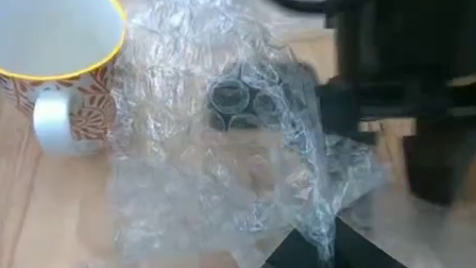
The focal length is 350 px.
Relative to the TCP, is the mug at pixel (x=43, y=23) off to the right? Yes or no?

No.

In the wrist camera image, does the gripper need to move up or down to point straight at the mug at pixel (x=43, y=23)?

Going by the hand-eye camera, the hand must shift toward the mug at pixel (x=43, y=23) up.

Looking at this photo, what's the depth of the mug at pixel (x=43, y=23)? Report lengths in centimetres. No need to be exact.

From the viewpoint of this photo, the mug at pixel (x=43, y=23) is 21 cm away.

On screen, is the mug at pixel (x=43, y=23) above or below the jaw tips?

The mug at pixel (x=43, y=23) appears above the jaw tips in the shot.

